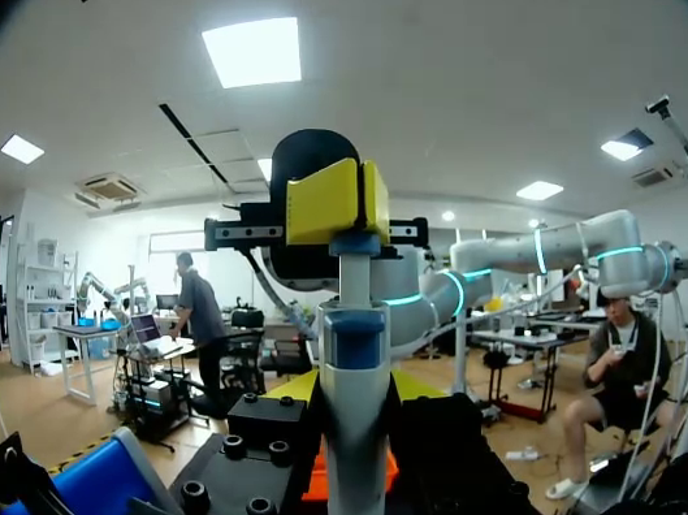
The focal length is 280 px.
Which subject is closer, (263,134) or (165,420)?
(165,420)

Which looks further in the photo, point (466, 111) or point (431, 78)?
point (466, 111)

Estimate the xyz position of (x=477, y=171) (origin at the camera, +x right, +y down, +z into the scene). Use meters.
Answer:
(1.708, -1.129, 3.135)

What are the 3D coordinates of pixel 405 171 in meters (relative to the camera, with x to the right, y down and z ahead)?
(0.761, -1.093, 3.301)

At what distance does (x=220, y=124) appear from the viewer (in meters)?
2.10

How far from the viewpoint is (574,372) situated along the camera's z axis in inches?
95.36

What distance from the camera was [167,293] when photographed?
5004 millimetres

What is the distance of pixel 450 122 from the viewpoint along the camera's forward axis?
7.213 ft

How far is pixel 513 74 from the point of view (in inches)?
55.45

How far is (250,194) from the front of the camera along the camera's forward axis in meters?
3.82

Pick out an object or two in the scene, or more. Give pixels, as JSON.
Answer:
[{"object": "white barrel", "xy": [353, 437]}]

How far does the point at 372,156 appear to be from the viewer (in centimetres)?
295.2

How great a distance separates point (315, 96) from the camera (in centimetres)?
190.5

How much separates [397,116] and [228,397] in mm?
2511

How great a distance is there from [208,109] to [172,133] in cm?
52.9

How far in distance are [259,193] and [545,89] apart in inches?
145.55

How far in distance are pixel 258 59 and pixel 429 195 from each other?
3.29 m

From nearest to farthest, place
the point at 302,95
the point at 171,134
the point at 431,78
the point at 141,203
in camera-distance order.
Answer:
the point at 431,78
the point at 302,95
the point at 171,134
the point at 141,203
